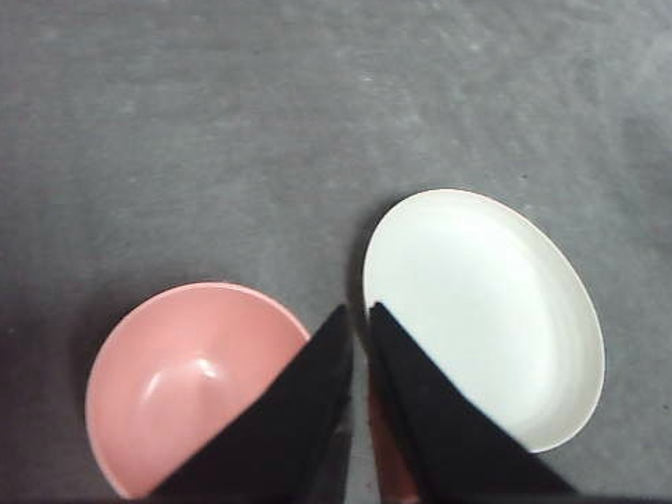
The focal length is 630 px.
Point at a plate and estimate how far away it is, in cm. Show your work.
Position in the image: (482, 289)
Edge pixels: (392, 210), (598, 402)
Size in the image = √((598 − 392)² + (402 − 210)²) = 282 px
Actual size ≈ 20.1 cm
Distance = focal length × actual size / size in the image = 630 × 20.1 / 282 = 44.9 cm
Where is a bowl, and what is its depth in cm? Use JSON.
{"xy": [192, 357], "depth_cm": 36.8}
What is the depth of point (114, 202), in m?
0.416
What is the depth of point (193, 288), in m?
0.343
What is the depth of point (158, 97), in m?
0.480
